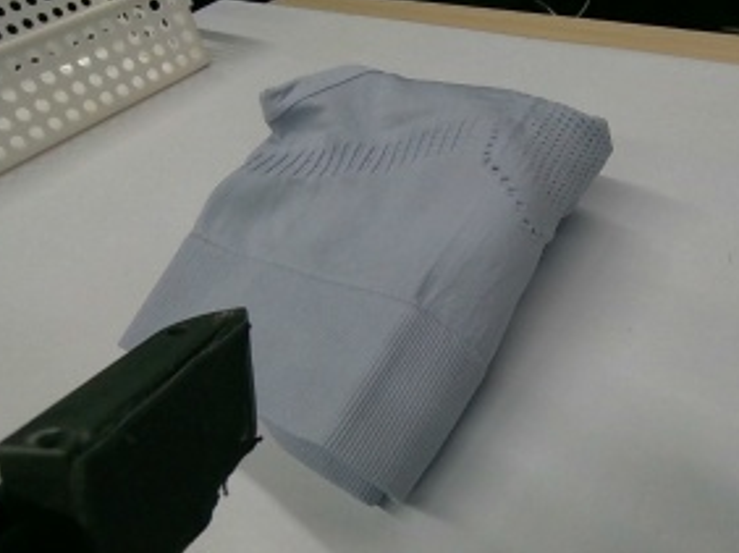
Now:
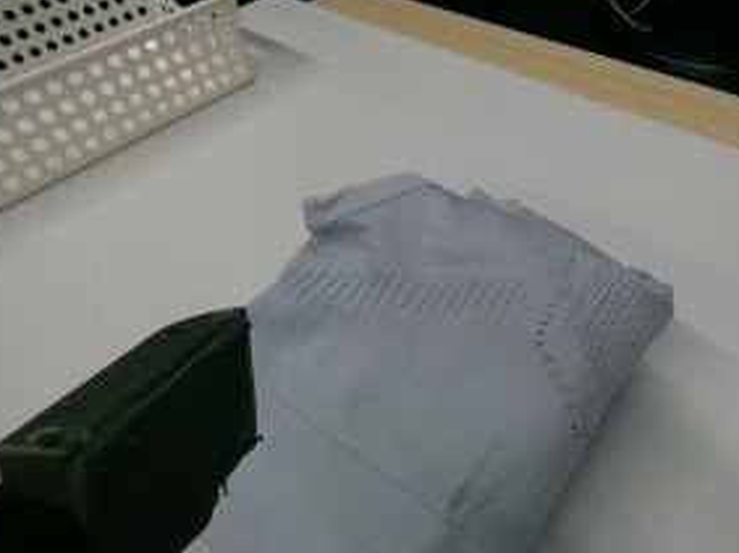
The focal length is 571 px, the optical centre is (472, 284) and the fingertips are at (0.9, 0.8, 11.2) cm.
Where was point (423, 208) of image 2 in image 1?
[372, 87]
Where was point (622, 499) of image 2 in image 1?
[586, 314]
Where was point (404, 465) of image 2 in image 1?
[372, 276]
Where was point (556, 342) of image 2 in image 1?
[502, 155]
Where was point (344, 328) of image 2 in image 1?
[308, 197]
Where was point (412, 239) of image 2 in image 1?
[365, 113]
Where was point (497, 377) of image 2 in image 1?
[452, 196]
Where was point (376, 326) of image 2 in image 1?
[338, 188]
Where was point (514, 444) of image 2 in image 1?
[472, 239]
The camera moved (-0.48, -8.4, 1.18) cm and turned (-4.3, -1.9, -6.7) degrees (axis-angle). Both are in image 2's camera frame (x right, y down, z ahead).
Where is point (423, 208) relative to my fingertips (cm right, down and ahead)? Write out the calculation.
In image 1: (372, 87)
Lens distortion: small
With the camera's turn undone = (372, 87) rotated by (4.3, 1.9, 6.7) degrees = (415, 29)
Shift in y = 29 - 208 = -179 px
Pixels from centre = 29 - 284 = -255 px
Depth = (focal length * move down - pixels from centre * move ahead) / shift = (571 * (-8.4) - (-255) * 1.18) / (-179) = (-4796.4 - (-300.9)) / (-179) = -4495.5 / (-179) = 25.1 cm
Right of the camera = (x - centre x) * depth / focal length = (423 - 472) * 25.1 / 571 = -2.2 cm
Down from the camera = (y - centre y) * depth / focal length = (208 - 284) * 25.1 / 571 = -3.3 cm
From the fingertips = (right, down, depth) - fingertips = (-2.2, -3.3, 25.1) - (0.9, 0.8, 11.2) = (-3.1, -4.1, 13.9) cm
If I closed now, would that point be between the fingertips? no
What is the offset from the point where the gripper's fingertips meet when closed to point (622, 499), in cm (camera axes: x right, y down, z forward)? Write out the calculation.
In image 1: (586, 314)
Lens distortion: small
With the camera's turn undone = (586, 314) rotated by (4.3, 1.9, 6.7) degrees = (604, 286)
Shift in y = 286 - 499 = -213 px
Pixels from centre = 286 - 284 = 2 px
Depth = (focal length * move down - pixels from centre * move ahead) / shift = (571 * (-8.4) - 2 * 1.18) / (-213) = (-4796.4 - 2.36) / (-213) = -4798.76 / (-213) = 22.5 cm
Right of the camera = (x - centre x) * depth / focal length = (622 - 472) * 22.5 / 571 = 5.9 cm
Down from the camera = (y - centre y) * depth / focal length = (499 - 284) * 22.5 / 571 = 8.5 cm
From the fingertips = (right, down, depth) - fingertips = (5.9, 8.5, 22.5) - (0.9, 0.8, 11.2) = (5.0, 7.7, 11.3) cm
If I closed now, would that point be between the fingertips? no
